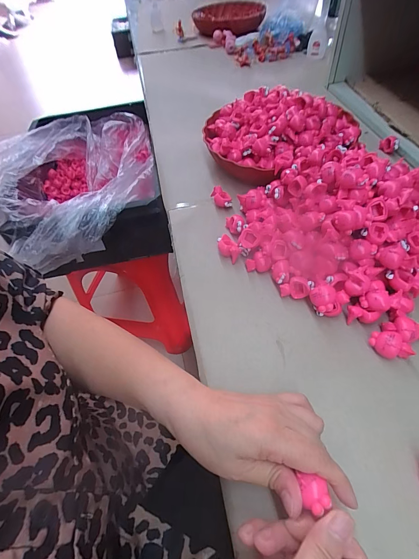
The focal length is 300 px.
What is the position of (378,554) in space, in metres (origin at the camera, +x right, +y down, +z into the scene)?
(0.120, 0.195, 0.216)

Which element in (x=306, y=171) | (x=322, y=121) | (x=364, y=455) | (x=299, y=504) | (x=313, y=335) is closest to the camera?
(x=299, y=504)

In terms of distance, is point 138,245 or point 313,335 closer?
point 313,335

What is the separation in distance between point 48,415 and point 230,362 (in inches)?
6.46

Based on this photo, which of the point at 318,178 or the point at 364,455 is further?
the point at 318,178

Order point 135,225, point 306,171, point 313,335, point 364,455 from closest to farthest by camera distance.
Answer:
point 364,455 → point 313,335 → point 306,171 → point 135,225

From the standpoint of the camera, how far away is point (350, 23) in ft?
1.93

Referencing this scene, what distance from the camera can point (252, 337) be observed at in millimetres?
324

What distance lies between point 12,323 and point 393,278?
1.185ft

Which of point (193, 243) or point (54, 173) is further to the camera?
point (54, 173)

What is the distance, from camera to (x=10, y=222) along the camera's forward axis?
0.63 m

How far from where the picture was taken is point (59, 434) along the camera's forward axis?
21.3 centimetres

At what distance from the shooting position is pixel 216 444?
215 millimetres

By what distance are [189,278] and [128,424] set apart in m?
0.21

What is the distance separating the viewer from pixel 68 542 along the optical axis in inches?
7.15

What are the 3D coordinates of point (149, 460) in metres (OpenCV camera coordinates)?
(-0.073, 0.222, 0.371)

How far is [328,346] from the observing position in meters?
0.31

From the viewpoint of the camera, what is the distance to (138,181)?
2.235ft

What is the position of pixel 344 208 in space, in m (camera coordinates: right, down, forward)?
(0.143, -0.075, 0.321)

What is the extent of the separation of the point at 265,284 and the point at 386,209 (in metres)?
0.15

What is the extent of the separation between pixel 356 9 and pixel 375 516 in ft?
2.54

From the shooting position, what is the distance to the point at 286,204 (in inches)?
16.29

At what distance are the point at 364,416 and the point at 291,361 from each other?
0.08 metres
